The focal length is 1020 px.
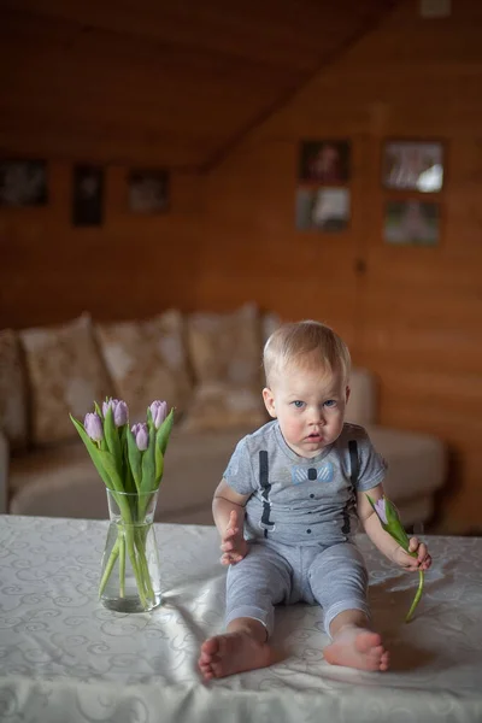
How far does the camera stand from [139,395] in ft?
12.5

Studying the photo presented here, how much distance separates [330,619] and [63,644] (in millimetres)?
379

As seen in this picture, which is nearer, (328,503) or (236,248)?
(328,503)

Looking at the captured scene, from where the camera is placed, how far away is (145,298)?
4488 mm

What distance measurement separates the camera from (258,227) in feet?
15.1

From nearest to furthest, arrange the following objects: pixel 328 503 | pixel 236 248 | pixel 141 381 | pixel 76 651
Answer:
pixel 76 651 < pixel 328 503 < pixel 141 381 < pixel 236 248

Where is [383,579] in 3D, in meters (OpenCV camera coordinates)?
(0.24, 0.37, 1.71)

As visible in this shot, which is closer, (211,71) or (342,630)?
(342,630)

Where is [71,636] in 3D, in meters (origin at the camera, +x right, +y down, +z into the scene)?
(-0.24, 0.38, 1.41)

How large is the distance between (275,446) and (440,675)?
50 centimetres

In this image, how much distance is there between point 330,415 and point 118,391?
2.25 metres

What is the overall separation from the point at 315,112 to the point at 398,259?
75 centimetres

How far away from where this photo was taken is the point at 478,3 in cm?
415

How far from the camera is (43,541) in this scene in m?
1.80

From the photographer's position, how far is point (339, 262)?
14.7 feet

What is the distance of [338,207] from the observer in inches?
176

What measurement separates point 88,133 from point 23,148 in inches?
10.8

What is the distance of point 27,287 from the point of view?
3.97m

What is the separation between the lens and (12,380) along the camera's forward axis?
334 cm

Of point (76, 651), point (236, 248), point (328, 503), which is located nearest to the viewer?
point (76, 651)

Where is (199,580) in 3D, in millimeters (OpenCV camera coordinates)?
(-68, 360, 1672)

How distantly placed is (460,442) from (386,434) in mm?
415

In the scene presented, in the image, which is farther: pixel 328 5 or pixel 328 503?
pixel 328 5
